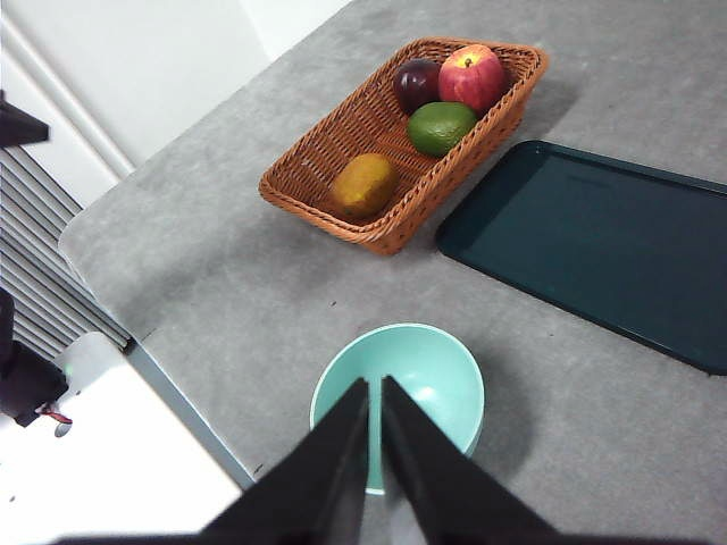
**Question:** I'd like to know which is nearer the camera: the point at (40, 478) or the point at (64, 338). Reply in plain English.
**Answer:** the point at (40, 478)

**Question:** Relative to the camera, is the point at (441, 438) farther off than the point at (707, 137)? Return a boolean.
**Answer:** false

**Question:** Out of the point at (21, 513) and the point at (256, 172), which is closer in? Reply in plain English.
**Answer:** The point at (21, 513) is closer to the camera.

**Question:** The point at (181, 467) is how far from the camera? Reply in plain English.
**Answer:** The depth is 0.428 meters.

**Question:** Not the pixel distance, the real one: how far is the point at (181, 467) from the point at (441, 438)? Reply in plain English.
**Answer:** Around 0.401 meters, point to point.

